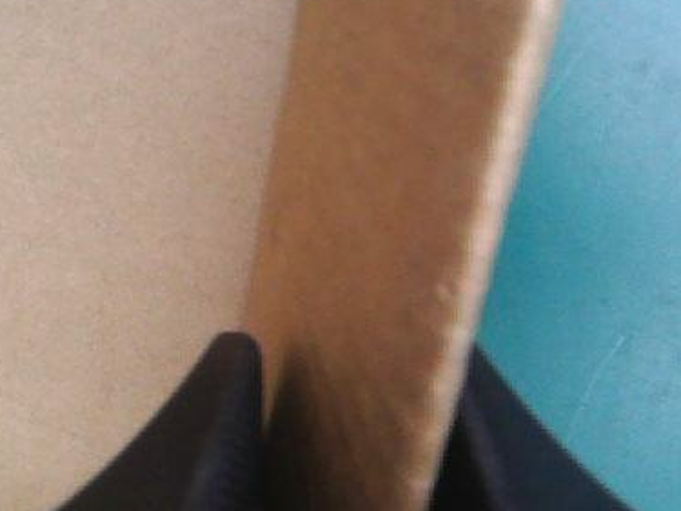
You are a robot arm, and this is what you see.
Input: Tell me how far into the scene pixel (108, 24) sits, measured from the camera.
Output: Estimated at 17.6 cm.
Input: From the camera's point of view, which is nearer: pixel (215, 479) or pixel (131, 55)?
Output: Pixel (215, 479) is in front.
Input: Give the depth of pixel (206, 220) relative to the camera.
Output: About 18.4 cm from the camera.
Input: What distance is pixel (93, 35) from the camera at?
Output: Around 17.7 cm.
Input: Pixel (215, 479) to pixel (93, 35), how far?
Output: My estimate is 11.7 cm.
